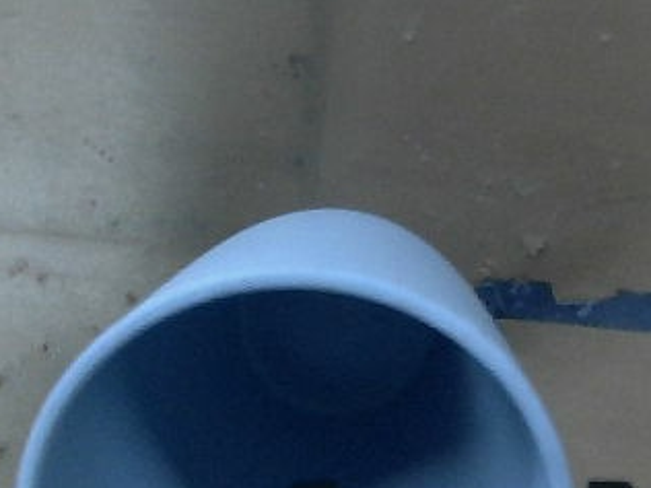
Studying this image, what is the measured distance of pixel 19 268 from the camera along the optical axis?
24.3 centimetres

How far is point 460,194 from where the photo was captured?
228 mm

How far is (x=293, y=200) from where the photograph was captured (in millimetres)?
233

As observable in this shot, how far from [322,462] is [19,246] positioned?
9.1 cm

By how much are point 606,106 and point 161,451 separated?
12.6 cm

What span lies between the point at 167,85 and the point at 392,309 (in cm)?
7.7

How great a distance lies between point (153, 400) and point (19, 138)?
9.0cm

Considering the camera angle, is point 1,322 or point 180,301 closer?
point 180,301

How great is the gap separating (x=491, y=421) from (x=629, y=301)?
0.209ft

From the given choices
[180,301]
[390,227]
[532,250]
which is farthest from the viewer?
[532,250]

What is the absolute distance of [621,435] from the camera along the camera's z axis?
0.238 m

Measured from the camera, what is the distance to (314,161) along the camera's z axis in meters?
0.230

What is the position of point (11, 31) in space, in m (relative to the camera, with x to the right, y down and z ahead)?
(-0.074, -0.051, 0.230)

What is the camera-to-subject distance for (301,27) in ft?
0.731

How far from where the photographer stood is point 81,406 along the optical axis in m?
0.142

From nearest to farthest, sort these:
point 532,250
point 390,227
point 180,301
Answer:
1. point 180,301
2. point 390,227
3. point 532,250

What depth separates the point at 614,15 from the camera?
0.215 metres

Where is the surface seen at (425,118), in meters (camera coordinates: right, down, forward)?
(0.024, -0.030, 0.225)

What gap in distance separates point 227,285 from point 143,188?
0.113 metres

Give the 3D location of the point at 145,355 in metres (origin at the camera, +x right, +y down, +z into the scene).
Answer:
(-0.031, 0.019, 0.172)

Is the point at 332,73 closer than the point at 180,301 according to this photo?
No

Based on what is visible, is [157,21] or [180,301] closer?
[180,301]

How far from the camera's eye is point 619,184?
0.734 feet
